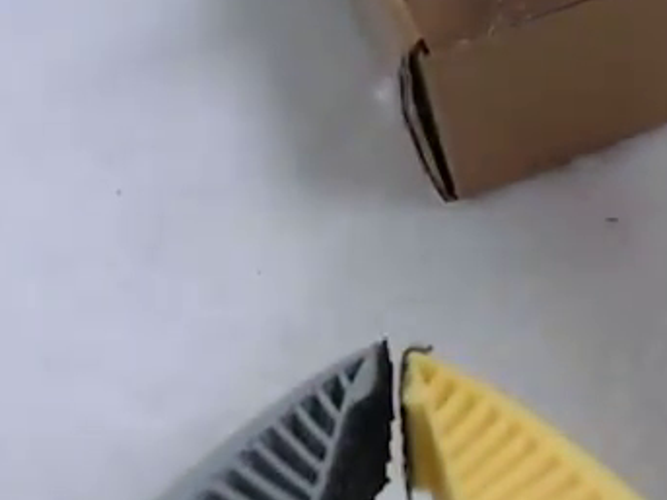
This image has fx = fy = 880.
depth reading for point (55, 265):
23.0cm
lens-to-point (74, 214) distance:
23.7cm
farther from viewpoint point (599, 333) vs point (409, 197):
Point (409, 197)
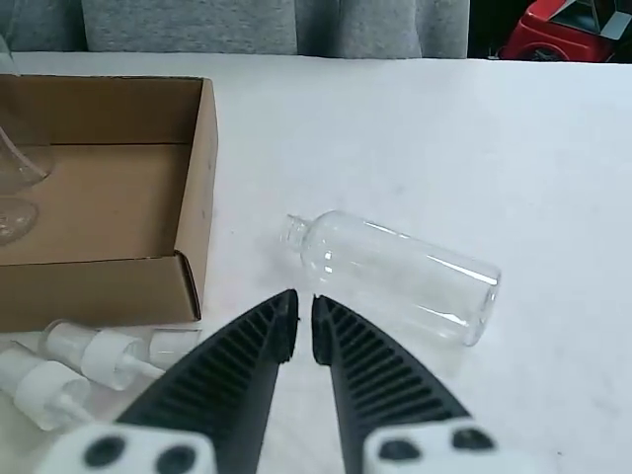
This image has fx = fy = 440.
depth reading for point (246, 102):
44.2cm
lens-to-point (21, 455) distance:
21.1cm
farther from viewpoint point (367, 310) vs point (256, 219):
Point (256, 219)
